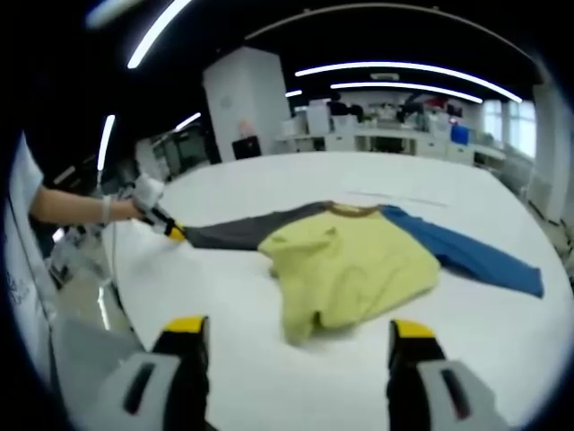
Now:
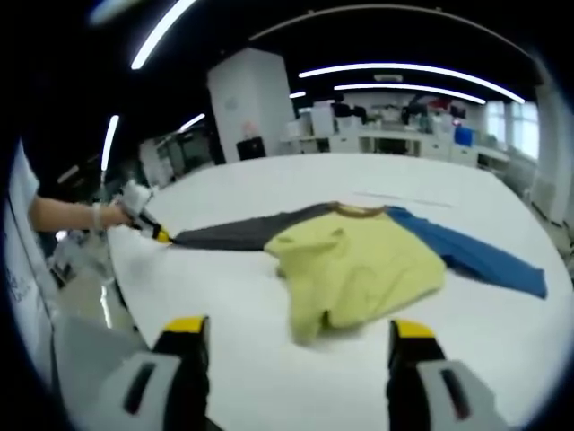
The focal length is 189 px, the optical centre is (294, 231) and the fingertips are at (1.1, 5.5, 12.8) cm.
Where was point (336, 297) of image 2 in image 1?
[327, 297]
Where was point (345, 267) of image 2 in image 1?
[338, 266]
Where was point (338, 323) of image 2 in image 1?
[329, 324]
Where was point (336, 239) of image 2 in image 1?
[329, 238]
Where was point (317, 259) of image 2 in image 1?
[310, 258]
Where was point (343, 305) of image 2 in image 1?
[335, 306]
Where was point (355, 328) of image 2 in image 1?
[347, 328]
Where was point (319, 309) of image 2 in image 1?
[311, 309]
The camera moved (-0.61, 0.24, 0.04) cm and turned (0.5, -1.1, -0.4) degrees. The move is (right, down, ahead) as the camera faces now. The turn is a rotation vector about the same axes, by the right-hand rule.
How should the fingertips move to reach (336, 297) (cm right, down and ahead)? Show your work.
Same point in image 1: (327, 297)
Lens distortion: small
With the camera's turn undone = (327, 297) rotated by (-0.5, 1.1, 0.4) degrees = (330, 299)
Parallax in x = 330 − 336 = -6 px, too small to triangulate
Depth ≈ 18.5 cm
Right of the camera ≈ 4.3 cm
Down from the camera ≈ 6.9 cm
From the fingertips = (right, down, depth) − fingertips = (4.3, 6.9, 18.5) − (1.1, 5.5, 12.8) = (3.2, 1.4, 5.7) cm
Between the fingers? no
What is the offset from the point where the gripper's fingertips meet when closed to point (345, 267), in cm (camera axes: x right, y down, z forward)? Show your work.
Same point in image 1: (338, 266)
Lens distortion: small
With the camera's turn undone = (338, 266) rotated by (-0.5, 1.1, 0.4) degrees = (342, 268)
Parallax in x = 342 − 345 = -3 px, too small to triangulate
Depth ≈ 23.0 cm
Right of the camera ≈ 6.4 cm
Down from the camera ≈ 4.5 cm
From the fingertips = (right, down, depth) − fingertips = (6.4, 4.5, 23.0) − (1.1, 5.5, 12.8) = (5.3, -1.0, 10.2) cm
Between the fingers? no
